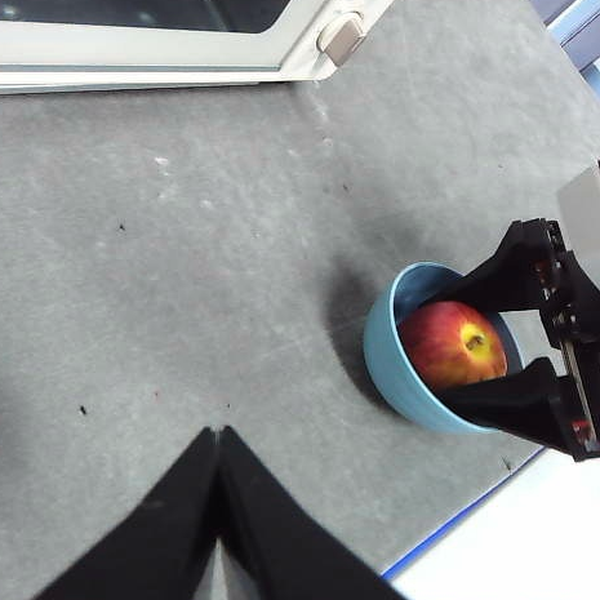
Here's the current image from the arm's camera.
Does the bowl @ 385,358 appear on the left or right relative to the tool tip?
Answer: right
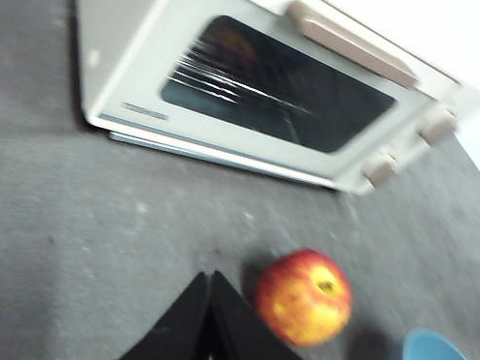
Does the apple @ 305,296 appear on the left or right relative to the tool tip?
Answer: right
